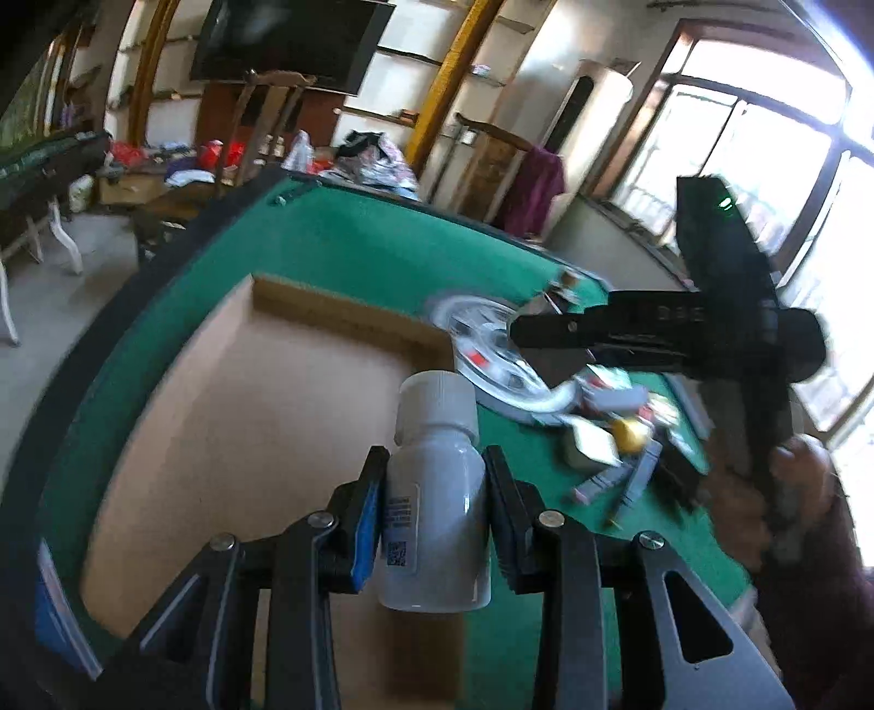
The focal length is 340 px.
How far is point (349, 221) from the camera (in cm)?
50.4
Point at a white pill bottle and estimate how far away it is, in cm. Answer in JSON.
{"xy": [435, 492], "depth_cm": 9.2}
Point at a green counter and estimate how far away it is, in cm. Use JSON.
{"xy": [355, 246], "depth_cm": 45.0}
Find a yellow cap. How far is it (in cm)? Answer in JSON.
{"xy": [618, 437], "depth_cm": 33.1}
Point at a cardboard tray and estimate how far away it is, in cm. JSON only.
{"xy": [230, 415], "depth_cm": 20.8}
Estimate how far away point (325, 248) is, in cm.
41.8
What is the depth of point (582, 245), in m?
1.807
